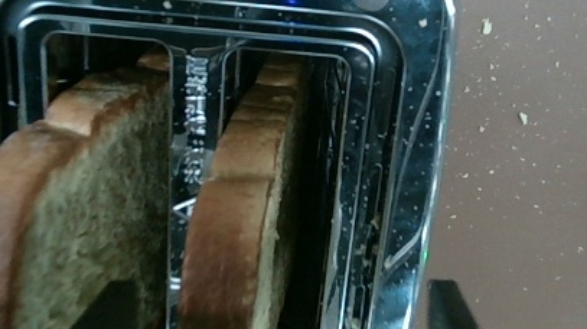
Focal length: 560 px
I'm aiming for the slice at pixel 65,215: left or right from here?

My answer: left.

Please tell me if, in the camera image, the end effector must shift up or down to be aimed at the slice at pixel 65,215.

It has to go up to point at the slice at pixel 65,215.

depth from camera for the slice at pixel 65,215

Somewhere near 14.7 centimeters.

